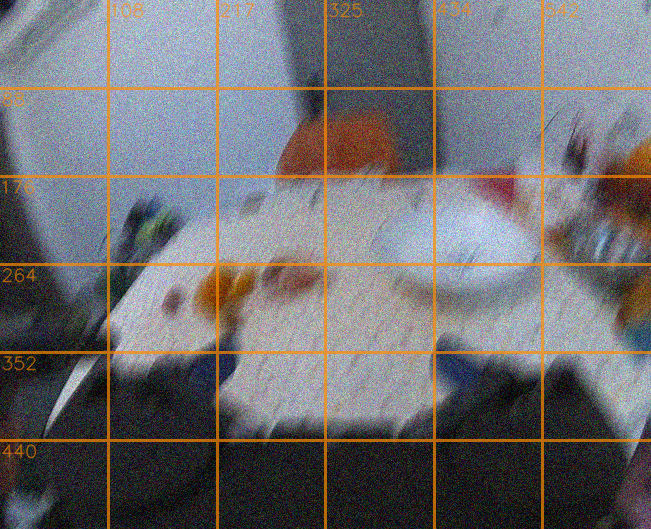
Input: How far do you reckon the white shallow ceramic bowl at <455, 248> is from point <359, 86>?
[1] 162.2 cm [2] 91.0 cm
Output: [1] 162.2 cm
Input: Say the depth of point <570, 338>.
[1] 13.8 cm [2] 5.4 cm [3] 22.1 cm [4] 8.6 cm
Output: [3] 22.1 cm
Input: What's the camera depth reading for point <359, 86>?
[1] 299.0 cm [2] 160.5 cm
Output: [2] 160.5 cm
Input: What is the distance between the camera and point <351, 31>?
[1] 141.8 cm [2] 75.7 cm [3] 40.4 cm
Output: [1] 141.8 cm
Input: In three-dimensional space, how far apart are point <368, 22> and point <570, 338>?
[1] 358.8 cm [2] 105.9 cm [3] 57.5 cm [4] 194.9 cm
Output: [4] 194.9 cm
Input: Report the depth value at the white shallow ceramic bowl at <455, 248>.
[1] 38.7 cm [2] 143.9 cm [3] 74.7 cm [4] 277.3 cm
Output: [1] 38.7 cm
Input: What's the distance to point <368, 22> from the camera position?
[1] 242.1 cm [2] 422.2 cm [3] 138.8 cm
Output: [3] 138.8 cm
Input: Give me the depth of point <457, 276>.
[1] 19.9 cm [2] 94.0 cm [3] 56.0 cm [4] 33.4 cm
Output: [4] 33.4 cm
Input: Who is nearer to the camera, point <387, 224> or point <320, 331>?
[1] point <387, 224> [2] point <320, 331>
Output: [2] point <320, 331>
